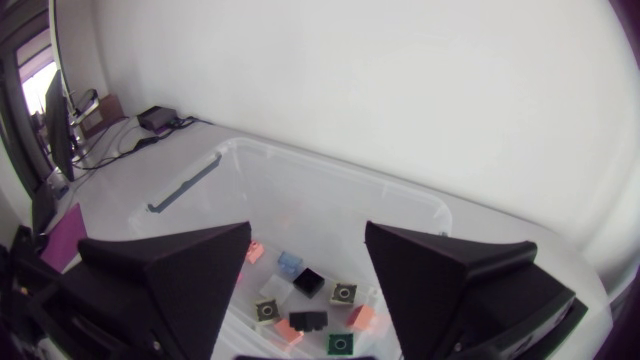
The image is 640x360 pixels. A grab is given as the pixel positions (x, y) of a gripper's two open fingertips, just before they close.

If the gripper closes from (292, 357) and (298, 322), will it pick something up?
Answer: No

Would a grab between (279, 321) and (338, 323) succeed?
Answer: Yes

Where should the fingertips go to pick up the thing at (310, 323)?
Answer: [[308, 308], [309, 342]]

